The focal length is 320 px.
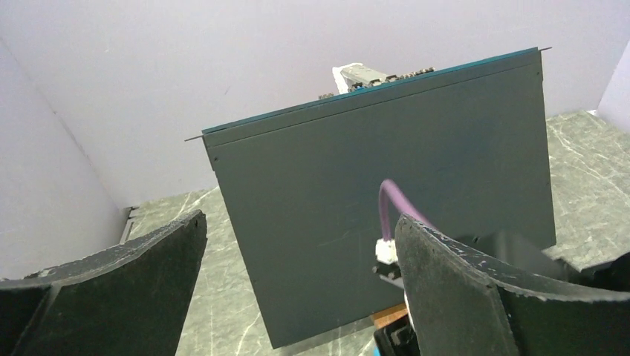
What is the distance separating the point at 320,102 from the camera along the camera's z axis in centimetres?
37.1

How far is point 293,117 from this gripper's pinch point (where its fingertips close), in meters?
0.236

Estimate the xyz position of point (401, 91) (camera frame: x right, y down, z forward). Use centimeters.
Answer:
(10.6, -10.7, 38.7)

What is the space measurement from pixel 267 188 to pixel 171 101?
1.222ft

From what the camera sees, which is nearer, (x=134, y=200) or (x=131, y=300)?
(x=131, y=300)

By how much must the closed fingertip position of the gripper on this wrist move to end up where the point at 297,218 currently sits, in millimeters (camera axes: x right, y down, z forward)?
(-14, 29, 238)

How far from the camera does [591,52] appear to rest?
0.706 m

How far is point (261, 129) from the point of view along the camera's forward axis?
0.362 metres

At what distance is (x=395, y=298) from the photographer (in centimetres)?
43.8

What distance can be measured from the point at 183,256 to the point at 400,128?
1.078 feet

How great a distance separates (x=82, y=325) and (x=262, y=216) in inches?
12.28

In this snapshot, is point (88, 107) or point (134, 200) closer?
point (88, 107)

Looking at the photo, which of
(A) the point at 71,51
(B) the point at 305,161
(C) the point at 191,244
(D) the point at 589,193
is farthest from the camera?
(D) the point at 589,193

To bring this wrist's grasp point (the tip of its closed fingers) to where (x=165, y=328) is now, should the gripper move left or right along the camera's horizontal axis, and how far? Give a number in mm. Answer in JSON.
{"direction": "left", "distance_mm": 43}

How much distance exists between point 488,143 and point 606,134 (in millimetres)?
515

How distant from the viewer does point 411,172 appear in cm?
40.8

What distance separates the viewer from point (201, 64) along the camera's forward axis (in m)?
0.590

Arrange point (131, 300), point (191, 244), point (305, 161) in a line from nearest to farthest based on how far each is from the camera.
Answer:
point (131, 300)
point (191, 244)
point (305, 161)

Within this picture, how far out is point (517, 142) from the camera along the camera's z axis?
0.431 m

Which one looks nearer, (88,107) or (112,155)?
(88,107)

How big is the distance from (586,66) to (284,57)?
688 mm

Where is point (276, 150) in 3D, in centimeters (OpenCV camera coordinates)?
(-4.3, -3.3, 36.8)

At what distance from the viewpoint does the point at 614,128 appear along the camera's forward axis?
28.45 inches

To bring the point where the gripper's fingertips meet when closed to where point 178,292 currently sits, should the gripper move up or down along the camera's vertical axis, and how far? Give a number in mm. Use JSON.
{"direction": "down", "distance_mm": 23}

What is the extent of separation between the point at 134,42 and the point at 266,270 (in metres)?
0.460

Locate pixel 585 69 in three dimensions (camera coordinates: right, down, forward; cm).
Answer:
(62.3, -25.5, 72.9)

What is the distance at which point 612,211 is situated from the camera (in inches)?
21.57
